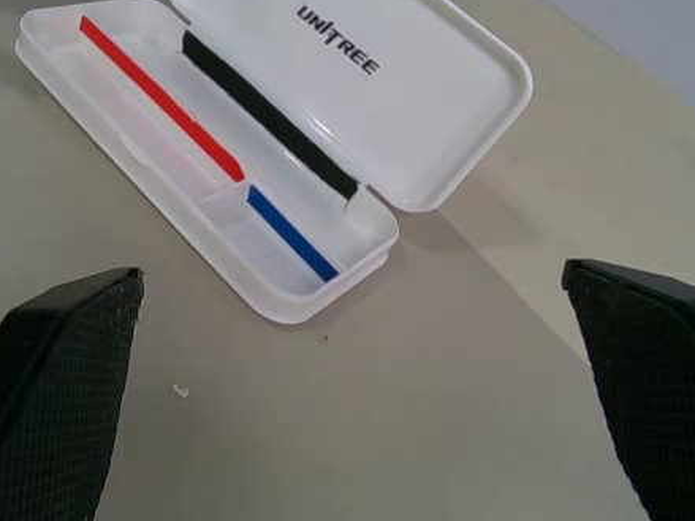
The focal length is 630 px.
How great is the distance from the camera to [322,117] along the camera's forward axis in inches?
11.92

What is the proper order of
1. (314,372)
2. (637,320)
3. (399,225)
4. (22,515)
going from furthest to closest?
(399,225), (314,372), (637,320), (22,515)

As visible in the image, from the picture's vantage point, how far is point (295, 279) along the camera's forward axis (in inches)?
10.36

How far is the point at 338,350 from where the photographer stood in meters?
0.25

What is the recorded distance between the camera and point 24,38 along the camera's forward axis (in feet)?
0.89

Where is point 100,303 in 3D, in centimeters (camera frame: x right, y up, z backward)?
(-3.3, -0.6, -8.3)

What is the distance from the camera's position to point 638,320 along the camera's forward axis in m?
0.08

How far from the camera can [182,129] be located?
0.29m

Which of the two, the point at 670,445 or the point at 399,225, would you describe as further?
the point at 399,225

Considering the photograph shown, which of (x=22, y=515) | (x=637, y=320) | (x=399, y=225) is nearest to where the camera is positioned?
(x=22, y=515)

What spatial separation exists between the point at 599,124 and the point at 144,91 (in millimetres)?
354

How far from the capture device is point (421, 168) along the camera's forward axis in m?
0.28

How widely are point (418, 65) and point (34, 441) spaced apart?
0.25 metres

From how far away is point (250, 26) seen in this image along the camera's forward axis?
31.0cm

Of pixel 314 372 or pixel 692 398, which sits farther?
pixel 314 372

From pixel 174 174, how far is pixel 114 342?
19.7 centimetres

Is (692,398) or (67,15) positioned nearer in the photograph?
(692,398)

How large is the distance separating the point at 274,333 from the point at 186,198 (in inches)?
2.51

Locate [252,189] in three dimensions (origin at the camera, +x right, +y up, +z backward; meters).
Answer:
(-0.043, 0.032, -0.280)

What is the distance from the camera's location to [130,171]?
0.852 ft

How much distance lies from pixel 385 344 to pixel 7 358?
0.686ft

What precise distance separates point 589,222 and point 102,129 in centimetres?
28.6

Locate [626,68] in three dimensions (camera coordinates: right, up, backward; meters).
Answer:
(0.261, 0.181, -0.595)
